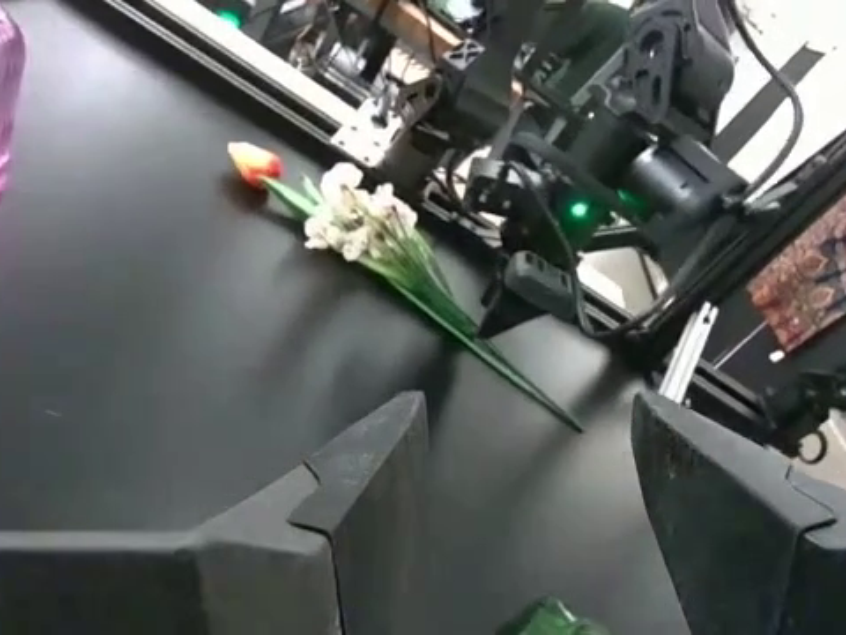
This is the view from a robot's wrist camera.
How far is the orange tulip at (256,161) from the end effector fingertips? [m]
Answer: 0.439
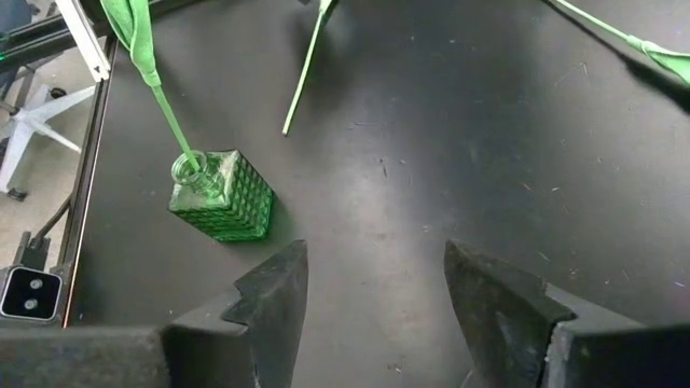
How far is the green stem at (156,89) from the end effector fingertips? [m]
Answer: 0.140
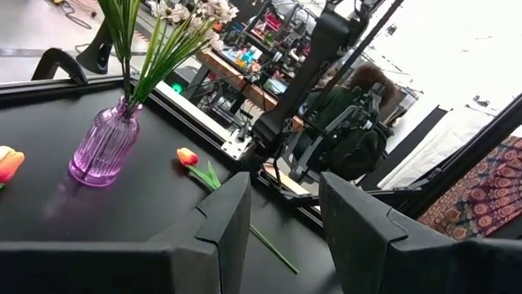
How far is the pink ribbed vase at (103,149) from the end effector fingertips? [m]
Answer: 0.345
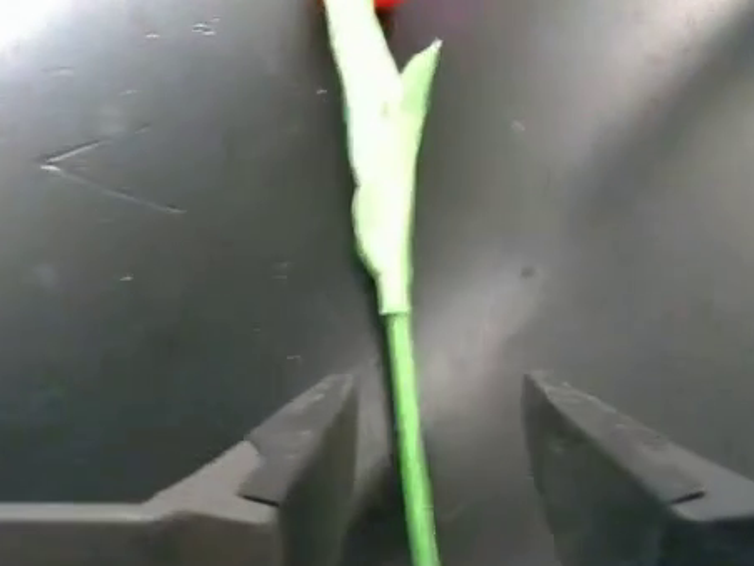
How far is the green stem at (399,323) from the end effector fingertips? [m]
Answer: 0.036
